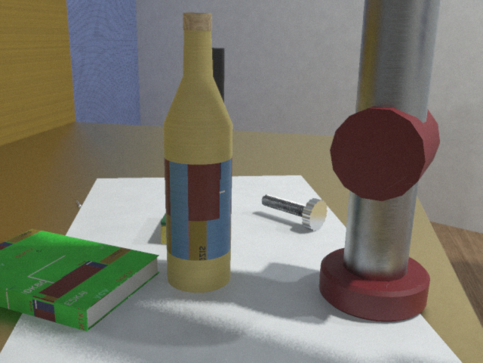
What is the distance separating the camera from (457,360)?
449 mm

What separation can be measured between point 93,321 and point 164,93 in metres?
3.922

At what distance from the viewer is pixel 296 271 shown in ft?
2.008

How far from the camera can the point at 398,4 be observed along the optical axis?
44.1cm

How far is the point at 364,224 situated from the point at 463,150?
2655 millimetres

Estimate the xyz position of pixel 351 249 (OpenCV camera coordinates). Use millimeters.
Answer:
(118, 74, 528)

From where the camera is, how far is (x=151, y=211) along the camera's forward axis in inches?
31.74

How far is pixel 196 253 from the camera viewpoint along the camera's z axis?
0.542 m

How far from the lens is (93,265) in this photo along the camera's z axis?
56.3 cm

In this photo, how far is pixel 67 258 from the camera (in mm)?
581

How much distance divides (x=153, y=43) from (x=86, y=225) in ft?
12.265

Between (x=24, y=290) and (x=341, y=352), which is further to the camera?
(x=24, y=290)

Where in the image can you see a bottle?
(198,169)

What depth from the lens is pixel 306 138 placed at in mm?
1408

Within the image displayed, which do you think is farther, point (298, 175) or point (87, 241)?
point (298, 175)

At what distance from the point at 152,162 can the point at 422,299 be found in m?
0.728

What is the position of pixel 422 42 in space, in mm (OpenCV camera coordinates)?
(166, -127, 450)
